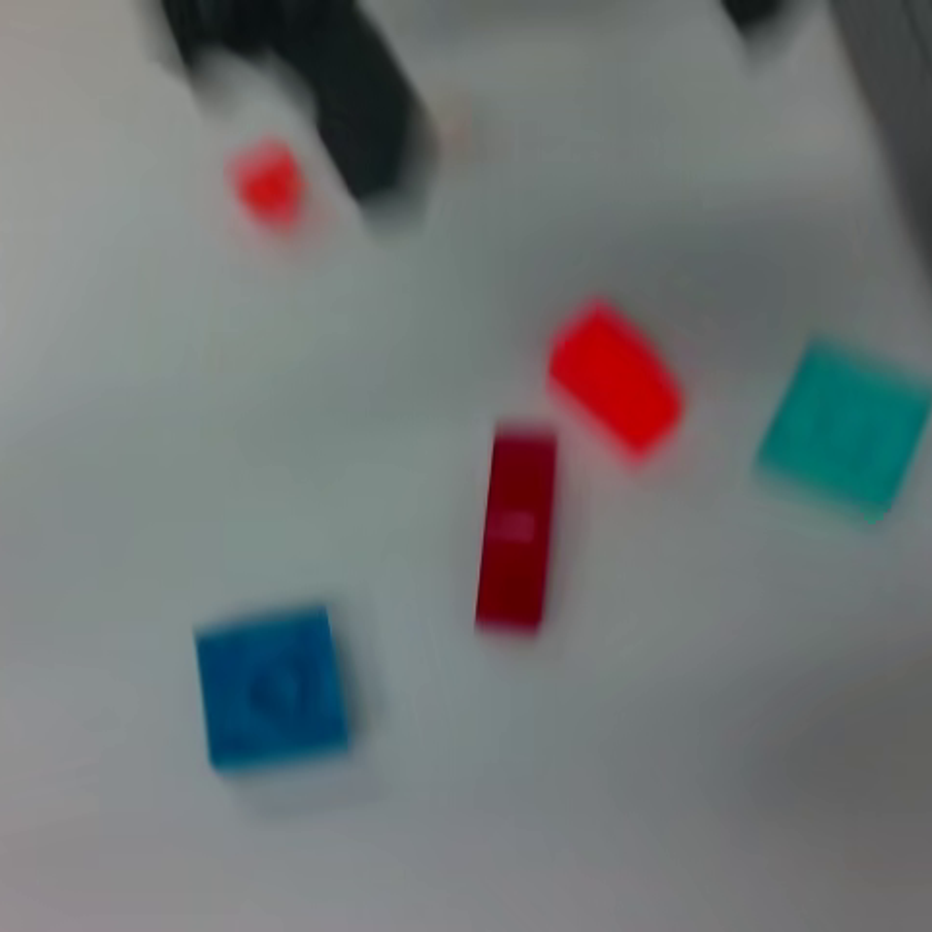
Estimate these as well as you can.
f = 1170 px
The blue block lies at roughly 0.26 metres from the camera.
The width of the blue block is 0.03 metres.
